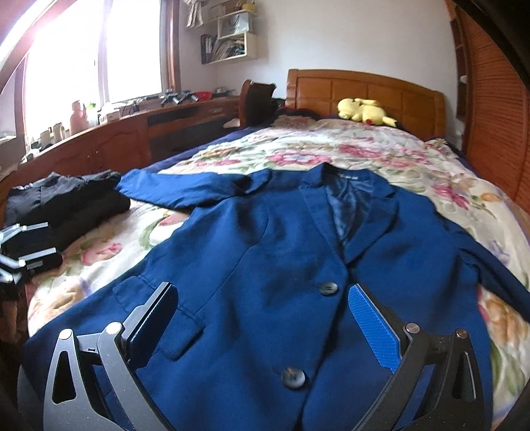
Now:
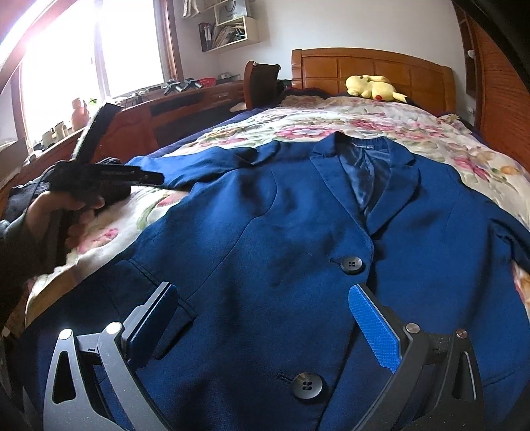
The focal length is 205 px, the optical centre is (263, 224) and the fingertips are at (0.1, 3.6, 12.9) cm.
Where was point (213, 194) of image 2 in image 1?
[212, 220]
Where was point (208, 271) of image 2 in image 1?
[212, 290]
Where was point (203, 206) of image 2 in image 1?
[205, 231]
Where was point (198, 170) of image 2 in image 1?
[198, 195]
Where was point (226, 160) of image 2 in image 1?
[223, 187]
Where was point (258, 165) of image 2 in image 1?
[252, 194]
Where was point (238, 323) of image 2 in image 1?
[239, 332]
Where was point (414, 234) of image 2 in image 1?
[386, 263]
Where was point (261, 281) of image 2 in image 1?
[256, 300]
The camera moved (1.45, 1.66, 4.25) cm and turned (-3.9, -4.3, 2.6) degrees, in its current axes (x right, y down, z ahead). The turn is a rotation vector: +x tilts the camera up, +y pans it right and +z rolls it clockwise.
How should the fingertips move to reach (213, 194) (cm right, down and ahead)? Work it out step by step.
In image 1: (212, 220)
Lens distortion: too large to triangulate
Depth ≈ 27.2 cm
Right of the camera ≈ -6.9 cm
Down from the camera ≈ -4.1 cm
Offset = (right, down, depth) - fingertips = (-6.9, -4.1, 27.2) - (0.1, 3.6, 12.9) = (-7.0, -7.7, 14.3) cm
Between the fingers? no
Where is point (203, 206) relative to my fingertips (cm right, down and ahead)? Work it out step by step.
In image 1: (205, 231)
Lens distortion: small
With the camera's turn undone = (205, 231) rotated by (3.9, 4.3, -2.6) degrees = (221, 219)
Disparity in x = 221 - 203 = 18 px
Pixels from centre = 221 - 263 = -42 px
Depth = (focal length × move right - pixels from centre × move ahead) / disparity = (205 × 1.45 - (-42) × 4.25) / 18 = (297.25 - (-178.5)) / 18 = 475.75 / 18 = 26.4 cm
Right of the camera ≈ -8.0 cm
Down from the camera ≈ -2.4 cm
Offset = (right, down, depth) - fingertips = (-8.0, -2.4, 26.4) - (0.1, 3.6, 12.9) = (-8.1, -6.0, 13.5) cm
Between the fingers? no
